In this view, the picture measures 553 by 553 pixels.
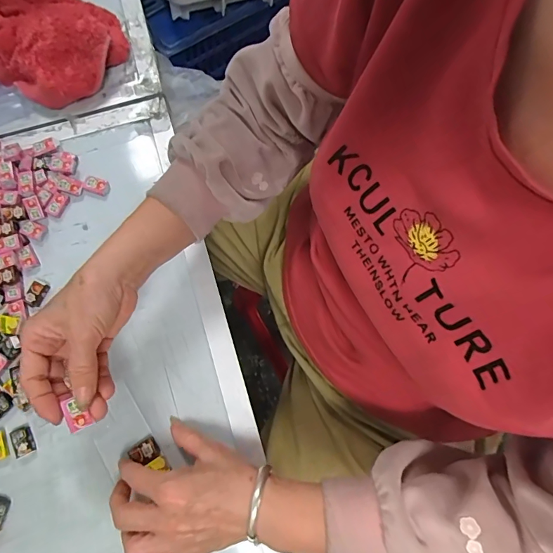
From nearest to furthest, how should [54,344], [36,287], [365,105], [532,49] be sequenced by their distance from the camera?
[532,49], [365,105], [54,344], [36,287]

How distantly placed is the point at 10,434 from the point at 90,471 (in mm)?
86

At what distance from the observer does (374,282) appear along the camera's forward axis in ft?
0.909

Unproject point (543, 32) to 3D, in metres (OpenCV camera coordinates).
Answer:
(0.100, -0.092, 0.161)

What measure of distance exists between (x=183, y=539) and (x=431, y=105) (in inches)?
13.43

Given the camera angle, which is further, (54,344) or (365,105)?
(54,344)

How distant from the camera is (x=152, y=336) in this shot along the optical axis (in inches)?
16.05

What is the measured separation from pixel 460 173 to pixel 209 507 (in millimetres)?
285

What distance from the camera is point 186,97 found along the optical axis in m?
0.572

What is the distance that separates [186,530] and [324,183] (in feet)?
0.918

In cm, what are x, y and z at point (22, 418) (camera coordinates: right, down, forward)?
(-24.9, 13.9, 37.4)

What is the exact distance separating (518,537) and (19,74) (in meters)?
0.629

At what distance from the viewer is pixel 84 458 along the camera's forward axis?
37.2 centimetres

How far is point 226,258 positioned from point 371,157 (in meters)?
0.347

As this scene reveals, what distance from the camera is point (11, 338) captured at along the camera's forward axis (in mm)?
375

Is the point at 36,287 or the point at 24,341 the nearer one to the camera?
the point at 24,341

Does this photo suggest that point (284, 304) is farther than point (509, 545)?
Yes

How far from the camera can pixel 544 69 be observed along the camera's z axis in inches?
6.47

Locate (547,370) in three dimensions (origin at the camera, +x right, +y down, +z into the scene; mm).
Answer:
(122, 42, 198)

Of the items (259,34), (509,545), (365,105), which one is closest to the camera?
(365,105)

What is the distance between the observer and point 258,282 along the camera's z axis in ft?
1.803

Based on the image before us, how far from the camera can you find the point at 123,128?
1.513ft

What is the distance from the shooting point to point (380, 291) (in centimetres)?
27.4
